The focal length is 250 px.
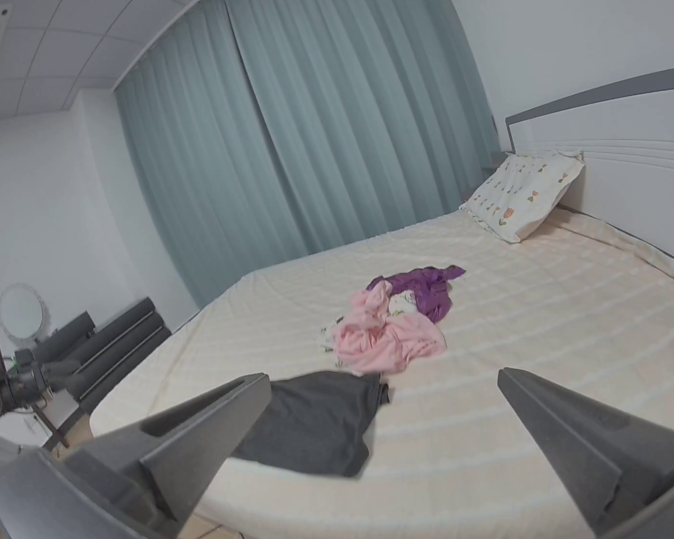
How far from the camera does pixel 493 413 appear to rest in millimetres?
323

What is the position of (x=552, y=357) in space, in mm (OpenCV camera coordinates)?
(382, 169, 341)

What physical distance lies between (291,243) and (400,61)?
5.256 feet

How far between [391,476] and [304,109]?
6.530 feet

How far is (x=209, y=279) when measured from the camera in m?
2.586

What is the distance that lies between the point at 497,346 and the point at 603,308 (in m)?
0.255

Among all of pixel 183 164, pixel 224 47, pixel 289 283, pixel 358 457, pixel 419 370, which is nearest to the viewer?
pixel 358 457

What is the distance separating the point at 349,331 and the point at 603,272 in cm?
65.8

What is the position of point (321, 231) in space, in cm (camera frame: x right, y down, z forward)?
(-12.3, -29.9, 198.0)

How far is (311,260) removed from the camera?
1.625 meters

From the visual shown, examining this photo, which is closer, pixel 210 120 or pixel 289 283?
pixel 289 283

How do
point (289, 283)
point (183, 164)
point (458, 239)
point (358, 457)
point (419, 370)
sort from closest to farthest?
1. point (358, 457)
2. point (419, 370)
3. point (458, 239)
4. point (289, 283)
5. point (183, 164)

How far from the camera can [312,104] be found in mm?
1594

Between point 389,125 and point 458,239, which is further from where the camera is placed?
point 389,125

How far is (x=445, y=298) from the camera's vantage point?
0.625 m

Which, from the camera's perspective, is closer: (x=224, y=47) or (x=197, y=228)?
(x=224, y=47)

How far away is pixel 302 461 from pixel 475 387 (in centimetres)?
33.1

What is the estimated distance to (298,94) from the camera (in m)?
1.586

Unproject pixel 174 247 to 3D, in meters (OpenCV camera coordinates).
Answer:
(-1.793, -0.217, 2.552)

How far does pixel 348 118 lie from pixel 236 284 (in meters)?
1.420

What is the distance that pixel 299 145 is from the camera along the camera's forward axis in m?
1.746

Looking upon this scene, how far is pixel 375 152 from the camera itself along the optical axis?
1.621 meters

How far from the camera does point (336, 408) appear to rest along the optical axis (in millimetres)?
455
